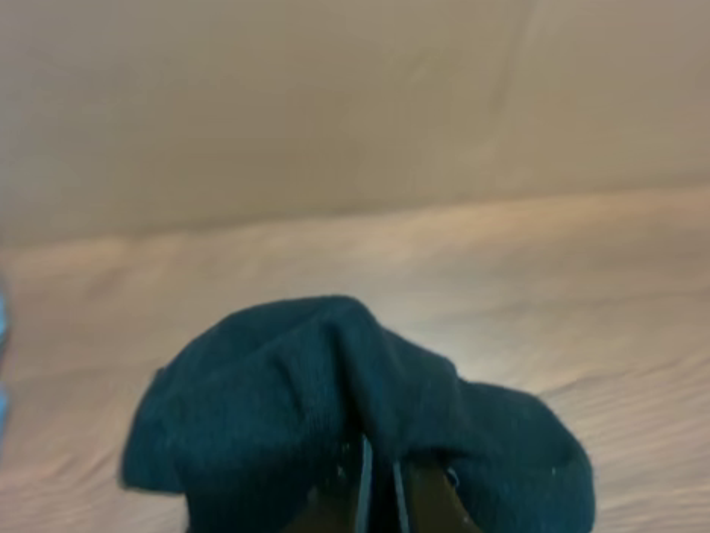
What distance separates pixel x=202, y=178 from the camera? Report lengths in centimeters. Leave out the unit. 54.9
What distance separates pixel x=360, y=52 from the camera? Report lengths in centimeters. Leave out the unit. 45.5
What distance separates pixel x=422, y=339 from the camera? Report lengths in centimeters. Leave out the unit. 53.8
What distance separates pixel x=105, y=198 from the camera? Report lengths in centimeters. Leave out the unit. 54.9
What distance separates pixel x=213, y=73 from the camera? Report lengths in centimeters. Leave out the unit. 45.0
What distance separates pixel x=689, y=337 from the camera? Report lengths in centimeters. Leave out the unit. 55.0
